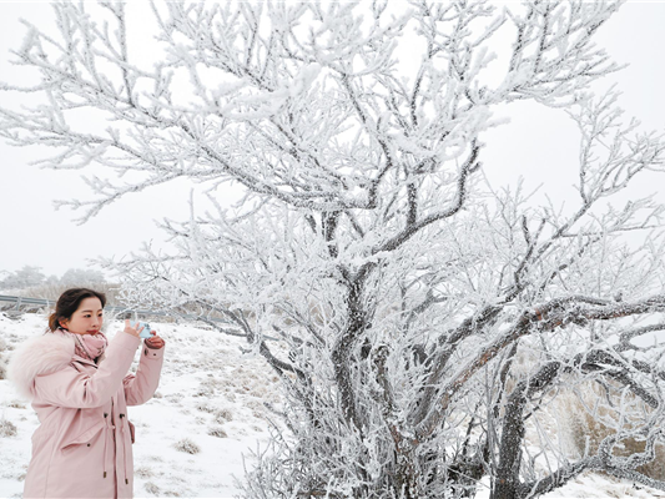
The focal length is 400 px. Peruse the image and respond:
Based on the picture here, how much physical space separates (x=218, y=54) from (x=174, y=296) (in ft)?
3.85

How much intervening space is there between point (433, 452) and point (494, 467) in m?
0.48

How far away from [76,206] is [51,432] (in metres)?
1.04

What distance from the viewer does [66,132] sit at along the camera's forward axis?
137cm

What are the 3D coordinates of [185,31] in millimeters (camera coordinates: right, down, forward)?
(-515, -764, 1403)

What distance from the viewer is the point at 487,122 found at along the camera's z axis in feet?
3.96

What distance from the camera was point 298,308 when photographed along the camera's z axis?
260 centimetres

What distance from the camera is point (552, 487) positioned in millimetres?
2726

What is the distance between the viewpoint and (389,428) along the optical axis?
242cm

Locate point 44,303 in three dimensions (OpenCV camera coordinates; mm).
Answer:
(-8756, 1654, 12277)

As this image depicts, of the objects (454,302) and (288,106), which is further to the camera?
(454,302)

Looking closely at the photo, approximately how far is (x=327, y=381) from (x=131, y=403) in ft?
4.05

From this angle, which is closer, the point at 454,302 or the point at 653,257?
the point at 653,257

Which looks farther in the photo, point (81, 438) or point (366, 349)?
point (366, 349)

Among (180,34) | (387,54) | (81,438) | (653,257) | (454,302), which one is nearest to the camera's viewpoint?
(387,54)

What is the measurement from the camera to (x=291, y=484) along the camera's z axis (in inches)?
115

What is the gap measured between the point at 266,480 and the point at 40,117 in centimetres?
272

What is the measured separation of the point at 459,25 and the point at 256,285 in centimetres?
143

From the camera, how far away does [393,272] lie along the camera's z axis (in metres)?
2.64

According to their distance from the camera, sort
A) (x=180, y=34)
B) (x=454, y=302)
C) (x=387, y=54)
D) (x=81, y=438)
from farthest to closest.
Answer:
1. (x=454, y=302)
2. (x=81, y=438)
3. (x=180, y=34)
4. (x=387, y=54)

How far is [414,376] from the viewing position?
9.16ft

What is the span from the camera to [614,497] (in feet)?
20.6

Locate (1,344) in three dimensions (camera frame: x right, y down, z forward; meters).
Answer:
(-7.10, 2.06, 8.71)
